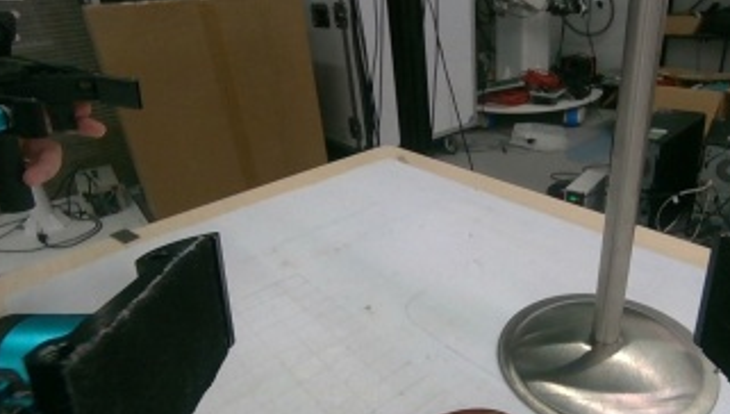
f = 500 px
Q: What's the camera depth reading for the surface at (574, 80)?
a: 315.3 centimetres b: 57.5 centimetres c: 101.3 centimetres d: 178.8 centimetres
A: a
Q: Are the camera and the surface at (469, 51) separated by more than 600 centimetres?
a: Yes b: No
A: b
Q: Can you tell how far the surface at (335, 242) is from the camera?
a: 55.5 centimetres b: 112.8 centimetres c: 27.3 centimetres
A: a
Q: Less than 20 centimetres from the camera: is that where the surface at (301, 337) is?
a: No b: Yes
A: a
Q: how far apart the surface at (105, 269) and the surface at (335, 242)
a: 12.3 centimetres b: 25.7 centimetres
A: b
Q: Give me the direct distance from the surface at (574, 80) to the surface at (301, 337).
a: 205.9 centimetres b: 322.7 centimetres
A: b
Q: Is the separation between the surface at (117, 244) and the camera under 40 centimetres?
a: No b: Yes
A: a
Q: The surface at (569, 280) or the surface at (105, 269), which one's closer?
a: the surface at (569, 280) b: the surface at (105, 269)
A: a
